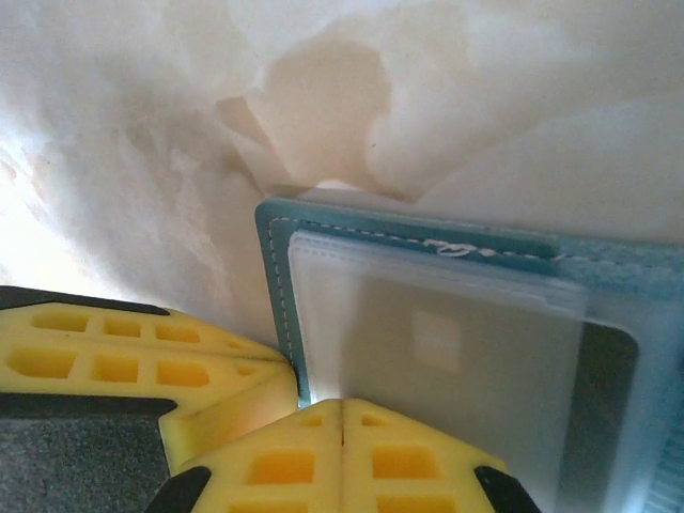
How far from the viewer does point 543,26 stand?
0.166 feet

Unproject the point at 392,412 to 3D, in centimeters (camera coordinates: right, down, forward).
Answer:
(1.0, 2.9, 8.2)

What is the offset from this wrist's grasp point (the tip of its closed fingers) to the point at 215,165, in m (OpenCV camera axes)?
(-0.029, -0.057, 0.001)

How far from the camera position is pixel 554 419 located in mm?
63

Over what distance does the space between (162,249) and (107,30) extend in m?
0.06

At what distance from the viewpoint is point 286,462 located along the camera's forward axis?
0.07 meters

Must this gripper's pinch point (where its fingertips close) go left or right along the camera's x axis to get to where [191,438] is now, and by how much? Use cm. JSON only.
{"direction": "left", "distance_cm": 2.6}

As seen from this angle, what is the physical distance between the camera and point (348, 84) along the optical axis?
0.07 meters

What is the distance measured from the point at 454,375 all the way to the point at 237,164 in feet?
0.20

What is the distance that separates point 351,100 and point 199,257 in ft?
0.21

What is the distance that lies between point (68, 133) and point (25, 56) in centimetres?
2.3

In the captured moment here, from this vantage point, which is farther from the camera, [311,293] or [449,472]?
[311,293]

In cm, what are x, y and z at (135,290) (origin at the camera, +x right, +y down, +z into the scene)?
(-7.1, 1.0, 14.4)

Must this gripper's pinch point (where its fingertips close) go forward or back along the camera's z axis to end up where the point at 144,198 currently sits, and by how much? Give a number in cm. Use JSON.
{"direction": "forward", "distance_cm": 2.2}

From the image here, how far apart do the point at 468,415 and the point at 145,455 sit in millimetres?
54

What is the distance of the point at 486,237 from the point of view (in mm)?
62

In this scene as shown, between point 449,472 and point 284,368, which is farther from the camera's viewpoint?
point 284,368

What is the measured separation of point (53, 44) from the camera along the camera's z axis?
0.358 feet

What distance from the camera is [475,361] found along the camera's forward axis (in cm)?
6.8

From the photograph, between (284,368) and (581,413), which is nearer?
(581,413)

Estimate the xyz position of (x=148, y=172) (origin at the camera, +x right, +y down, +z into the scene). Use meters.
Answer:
(-0.051, -0.023, 0.110)

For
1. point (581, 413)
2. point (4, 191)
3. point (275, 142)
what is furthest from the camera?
point (4, 191)

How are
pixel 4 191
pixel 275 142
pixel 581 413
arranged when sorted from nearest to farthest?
pixel 581 413 < pixel 275 142 < pixel 4 191

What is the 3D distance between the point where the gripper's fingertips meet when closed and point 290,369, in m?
0.02

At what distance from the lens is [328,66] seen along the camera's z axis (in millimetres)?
68

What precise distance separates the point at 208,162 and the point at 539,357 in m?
0.08

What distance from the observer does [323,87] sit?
7.1 centimetres
